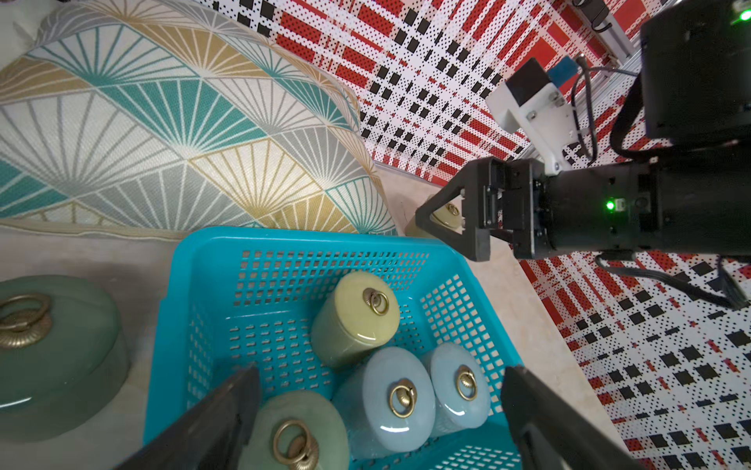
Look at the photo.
Q1. Which horizontal and vertical shift centers the end effector on the cushion at x=170, y=128? Use inches. No need to be exact.
A1. 7 in to the left; 2 in up

Q2. What is the projected distance from the fingertips to the cushion at x=170, y=128 along the approach direction? Use inches. No need to be exact.
A2. 7 in

